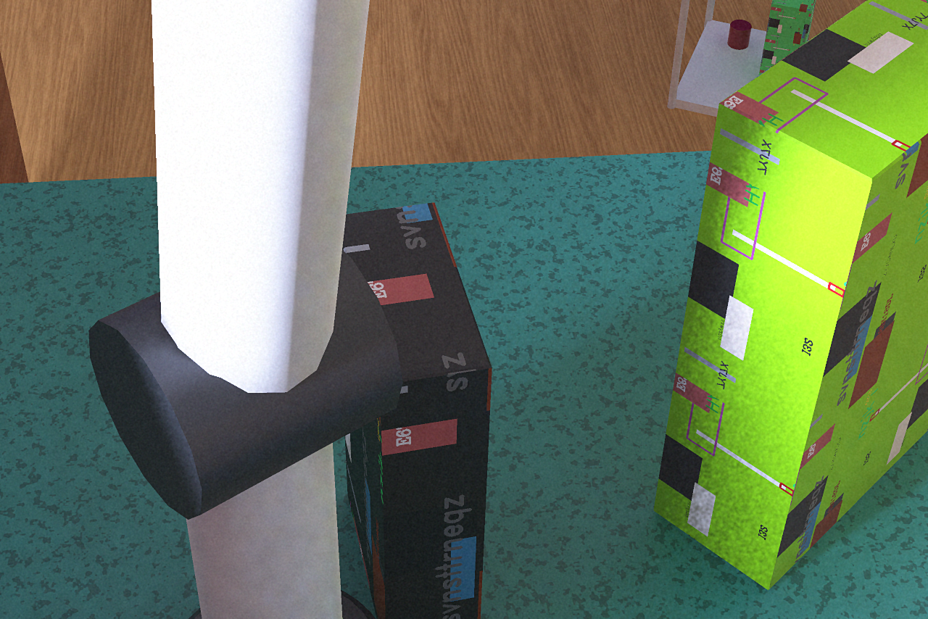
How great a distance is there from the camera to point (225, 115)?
36.1cm

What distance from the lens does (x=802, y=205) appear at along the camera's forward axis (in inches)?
21.06

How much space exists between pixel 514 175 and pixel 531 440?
0.638ft

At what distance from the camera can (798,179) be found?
530 mm

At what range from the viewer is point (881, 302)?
22.80 inches

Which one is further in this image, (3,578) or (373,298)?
(3,578)

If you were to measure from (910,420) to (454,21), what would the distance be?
204.7 centimetres

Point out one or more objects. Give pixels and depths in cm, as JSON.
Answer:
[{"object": "box", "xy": [430, 429], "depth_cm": 54.0}]

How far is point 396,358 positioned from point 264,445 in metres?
0.05

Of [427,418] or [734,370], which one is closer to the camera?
[427,418]

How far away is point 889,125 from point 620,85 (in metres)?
2.02

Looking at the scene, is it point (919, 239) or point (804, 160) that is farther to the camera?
point (919, 239)

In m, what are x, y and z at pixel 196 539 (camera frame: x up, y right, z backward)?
(-0.075, -0.088, -0.512)

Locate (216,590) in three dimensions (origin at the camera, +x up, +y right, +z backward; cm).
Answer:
(-9.4, -8.3, -52.2)

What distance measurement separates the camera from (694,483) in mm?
658

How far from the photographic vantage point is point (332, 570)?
1.758 feet

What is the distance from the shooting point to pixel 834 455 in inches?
24.88

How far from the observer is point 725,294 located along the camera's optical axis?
58.5 centimetres
